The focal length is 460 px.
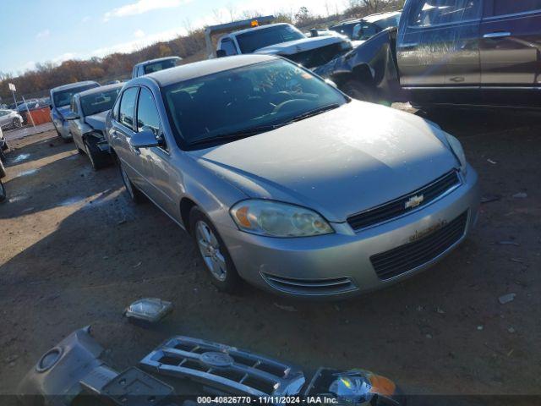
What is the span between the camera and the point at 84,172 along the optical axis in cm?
921

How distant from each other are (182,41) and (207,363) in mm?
61380

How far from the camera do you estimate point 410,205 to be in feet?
8.82

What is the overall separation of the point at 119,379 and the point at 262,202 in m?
1.21

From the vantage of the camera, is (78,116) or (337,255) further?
(78,116)

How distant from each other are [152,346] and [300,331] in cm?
102

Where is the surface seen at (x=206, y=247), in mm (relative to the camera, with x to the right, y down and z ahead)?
(-480, 334, 3445)

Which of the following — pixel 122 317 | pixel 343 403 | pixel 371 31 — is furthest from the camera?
pixel 371 31

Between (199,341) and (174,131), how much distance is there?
174 centimetres

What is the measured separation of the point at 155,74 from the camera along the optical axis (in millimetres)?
4562

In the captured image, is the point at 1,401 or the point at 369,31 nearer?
the point at 1,401

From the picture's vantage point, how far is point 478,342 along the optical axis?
2.54 metres

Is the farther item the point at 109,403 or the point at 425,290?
the point at 425,290

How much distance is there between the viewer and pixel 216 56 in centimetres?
1054

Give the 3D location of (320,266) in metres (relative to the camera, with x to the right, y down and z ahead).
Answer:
(0.28, 0.35, 2.57)

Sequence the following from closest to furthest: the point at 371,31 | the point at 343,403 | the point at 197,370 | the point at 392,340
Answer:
the point at 343,403 < the point at 197,370 < the point at 392,340 < the point at 371,31

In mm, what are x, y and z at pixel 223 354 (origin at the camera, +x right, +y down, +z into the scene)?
(-244, 789, 2381)

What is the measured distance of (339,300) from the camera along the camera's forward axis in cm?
271

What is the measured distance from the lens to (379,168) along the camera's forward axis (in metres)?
2.81

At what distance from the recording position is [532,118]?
5832mm

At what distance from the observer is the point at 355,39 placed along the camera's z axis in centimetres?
1191

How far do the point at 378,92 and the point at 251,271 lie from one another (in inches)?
183

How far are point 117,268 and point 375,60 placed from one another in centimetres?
457
